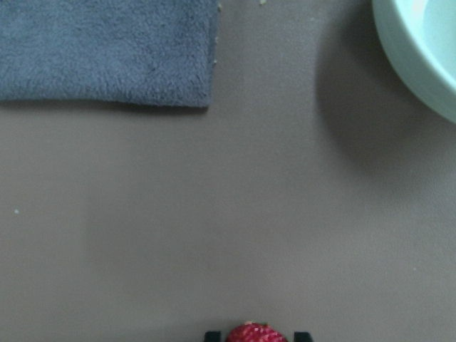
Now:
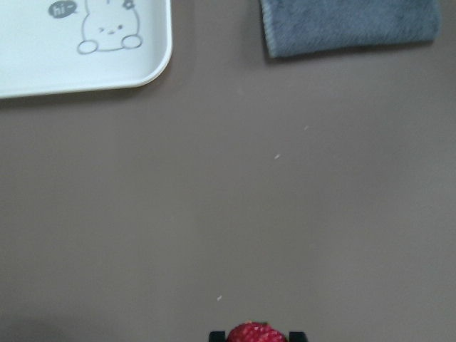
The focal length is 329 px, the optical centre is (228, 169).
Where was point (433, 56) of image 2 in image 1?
[203, 130]
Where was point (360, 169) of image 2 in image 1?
[83, 281]
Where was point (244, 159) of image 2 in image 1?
out of view
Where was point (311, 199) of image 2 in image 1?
[10, 317]
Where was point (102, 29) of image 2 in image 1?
out of view
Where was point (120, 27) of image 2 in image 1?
out of view
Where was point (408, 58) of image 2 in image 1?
[170, 127]
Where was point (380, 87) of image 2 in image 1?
[127, 165]
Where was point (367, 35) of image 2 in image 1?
[102, 88]
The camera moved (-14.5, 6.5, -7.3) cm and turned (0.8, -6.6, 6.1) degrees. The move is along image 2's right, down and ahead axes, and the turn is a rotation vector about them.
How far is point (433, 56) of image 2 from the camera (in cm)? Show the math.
Match in image 1: (203, 130)
Lens distortion: small
Corrected for the turn = (203, 130) rotated by (-0.8, 6.6, -6.1) degrees = (237, 136)
Disparity in x = 237 - 433 = -196 px
Pixels from centre = 237 - 228 = 9 px
Depth = (focal length * move right - pixels from centre * move ahead) / disparity = (329 * (-14.5) - 9 * (-7.3)) / (-196) = (-4770.5 - (-65.7)) / (-196) = -4704.8 / (-196) = 24.0 cm
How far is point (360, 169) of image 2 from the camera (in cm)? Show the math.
Match in image 1: (83, 281)
Lens distortion: small
Corrected for the turn = (83, 281) rotated by (-0.8, 6.6, -6.1) degrees = (138, 294)
Disparity in x = 138 - 360 = -222 px
Pixels from centre = 138 - 228 = -90 px
Depth = (focal length * move right - pixels from centre * move ahead) / disparity = (329 * (-14.5) - (-90) * (-7.3)) / (-222) = (-4770.5 - 657) / (-222) = -5427.5 / (-222) = 24.4 cm
